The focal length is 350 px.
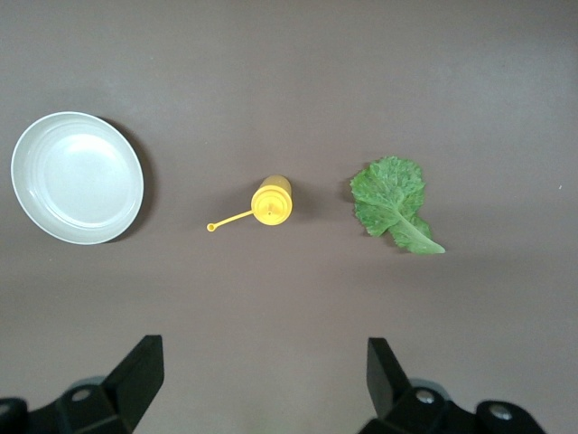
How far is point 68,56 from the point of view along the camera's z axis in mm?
508

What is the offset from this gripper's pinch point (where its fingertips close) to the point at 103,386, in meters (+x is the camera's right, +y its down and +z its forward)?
(-0.050, -0.005, -0.052)

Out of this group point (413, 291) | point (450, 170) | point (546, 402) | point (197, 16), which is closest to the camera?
point (197, 16)

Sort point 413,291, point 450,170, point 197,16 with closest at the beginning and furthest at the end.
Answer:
point 197,16, point 450,170, point 413,291

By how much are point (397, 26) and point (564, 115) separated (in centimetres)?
28.4

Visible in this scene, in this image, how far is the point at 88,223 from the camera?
55.2 centimetres

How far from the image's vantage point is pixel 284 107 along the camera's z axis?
0.520 meters

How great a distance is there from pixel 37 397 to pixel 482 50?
0.938 meters

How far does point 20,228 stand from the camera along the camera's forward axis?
1.844 feet

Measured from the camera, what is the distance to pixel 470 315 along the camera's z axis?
1.923ft

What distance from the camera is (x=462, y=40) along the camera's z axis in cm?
49.9

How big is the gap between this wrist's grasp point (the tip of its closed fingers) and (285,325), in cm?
44.7

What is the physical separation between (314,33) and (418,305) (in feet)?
1.499

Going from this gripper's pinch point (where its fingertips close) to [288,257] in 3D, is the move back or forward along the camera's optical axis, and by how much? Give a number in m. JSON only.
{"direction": "forward", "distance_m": 0.405}

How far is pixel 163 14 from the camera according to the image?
1.624 feet

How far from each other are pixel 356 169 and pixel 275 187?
18.1 centimetres

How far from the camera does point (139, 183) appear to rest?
0.527m

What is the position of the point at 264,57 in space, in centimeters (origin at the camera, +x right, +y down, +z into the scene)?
(-4.0, -23.4, 50.6)

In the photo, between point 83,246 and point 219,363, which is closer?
point 83,246

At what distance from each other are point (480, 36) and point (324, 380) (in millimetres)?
599

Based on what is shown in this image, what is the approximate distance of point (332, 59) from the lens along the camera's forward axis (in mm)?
506

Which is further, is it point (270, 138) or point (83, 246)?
point (83, 246)

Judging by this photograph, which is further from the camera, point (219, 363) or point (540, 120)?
point (219, 363)

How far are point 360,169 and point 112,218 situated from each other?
0.397m

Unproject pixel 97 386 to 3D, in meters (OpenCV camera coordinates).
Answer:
(-0.062, 0.054, 0.112)

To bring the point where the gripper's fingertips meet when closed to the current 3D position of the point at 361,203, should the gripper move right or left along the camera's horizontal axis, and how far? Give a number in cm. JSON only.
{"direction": "right", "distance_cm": 11.9}

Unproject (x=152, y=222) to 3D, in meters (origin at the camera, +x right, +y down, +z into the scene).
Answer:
(-0.223, 0.007, 0.558)
